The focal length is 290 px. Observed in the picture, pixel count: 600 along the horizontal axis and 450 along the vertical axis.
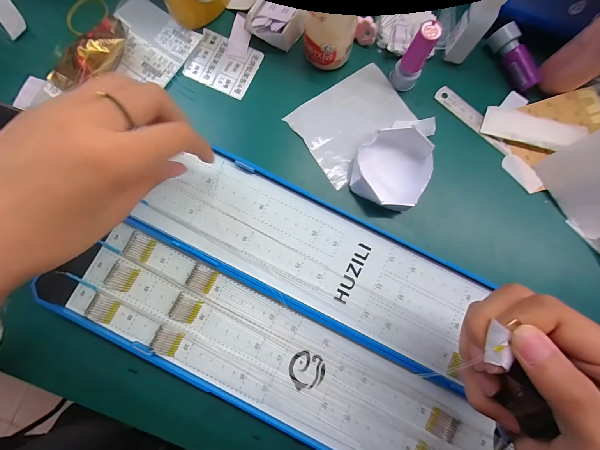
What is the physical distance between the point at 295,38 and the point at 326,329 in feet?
0.860

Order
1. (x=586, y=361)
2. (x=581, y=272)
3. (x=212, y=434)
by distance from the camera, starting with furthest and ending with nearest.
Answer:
1. (x=581, y=272)
2. (x=212, y=434)
3. (x=586, y=361)

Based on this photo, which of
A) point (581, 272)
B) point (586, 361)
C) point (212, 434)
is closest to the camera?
point (586, 361)

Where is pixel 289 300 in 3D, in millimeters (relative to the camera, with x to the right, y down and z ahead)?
(-9, 62, 236)

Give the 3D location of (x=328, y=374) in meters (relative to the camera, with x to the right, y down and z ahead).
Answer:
(0.023, 0.120, 0.229)

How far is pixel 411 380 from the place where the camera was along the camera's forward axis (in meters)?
0.229

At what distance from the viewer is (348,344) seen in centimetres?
23.2

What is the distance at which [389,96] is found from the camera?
0.266 meters

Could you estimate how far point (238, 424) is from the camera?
226 mm

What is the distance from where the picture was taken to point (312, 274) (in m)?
0.239

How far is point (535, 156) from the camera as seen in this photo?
0.829 ft

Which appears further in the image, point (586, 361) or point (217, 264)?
point (217, 264)

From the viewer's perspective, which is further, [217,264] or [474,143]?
[474,143]

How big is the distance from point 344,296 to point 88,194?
188 millimetres

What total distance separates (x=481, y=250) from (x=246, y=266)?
202 mm

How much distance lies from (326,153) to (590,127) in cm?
22.3

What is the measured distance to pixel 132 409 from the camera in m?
0.226

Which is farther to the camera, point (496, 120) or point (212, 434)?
point (496, 120)

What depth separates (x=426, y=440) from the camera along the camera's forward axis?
222mm

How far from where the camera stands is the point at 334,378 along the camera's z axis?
0.228 m

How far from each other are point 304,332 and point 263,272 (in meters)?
0.059

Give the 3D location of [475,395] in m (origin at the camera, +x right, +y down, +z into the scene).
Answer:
(0.111, 0.107, 0.180)

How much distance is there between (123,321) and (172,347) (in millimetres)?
44
